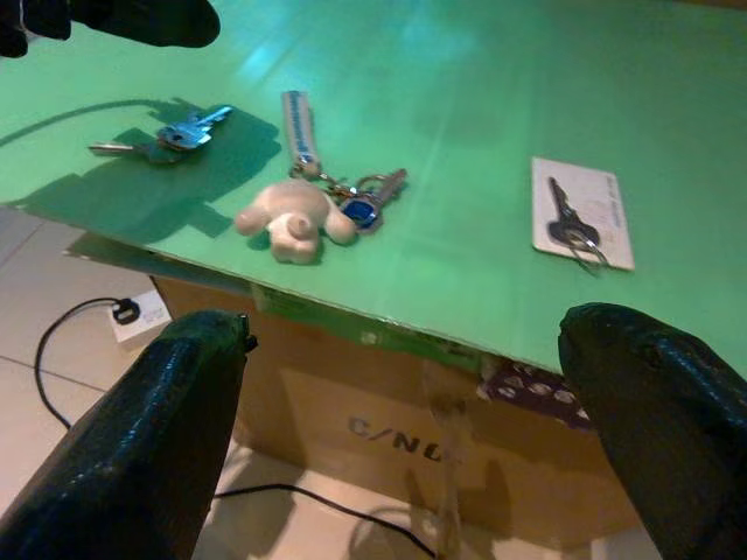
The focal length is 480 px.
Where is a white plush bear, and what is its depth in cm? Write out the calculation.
Pixel: (288, 207)
Edges: (271, 250), (327, 195)
Apparent size = sqrt((327 - 271)**2 + (250 - 195)**2) = 78 px
Real size ~ 3.7 cm
Depth = focal length * real size / apparent size = 480 * 3.7 / 78 = 22.8 cm
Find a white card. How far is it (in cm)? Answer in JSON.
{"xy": [590, 189], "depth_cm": 27.3}
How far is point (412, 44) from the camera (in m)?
0.367
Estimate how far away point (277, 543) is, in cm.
64.7
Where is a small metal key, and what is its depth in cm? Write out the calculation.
Pixel: (156, 154)
Edges: (93, 152), (176, 152)
Apparent size = 176 - 93 = 83 px
Real size ~ 4.5 cm
Depth = focal length * real size / apparent size = 480 * 4.5 / 83 = 26.0 cm
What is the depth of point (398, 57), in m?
0.353
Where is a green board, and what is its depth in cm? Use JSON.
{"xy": [449, 90], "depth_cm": 33.1}
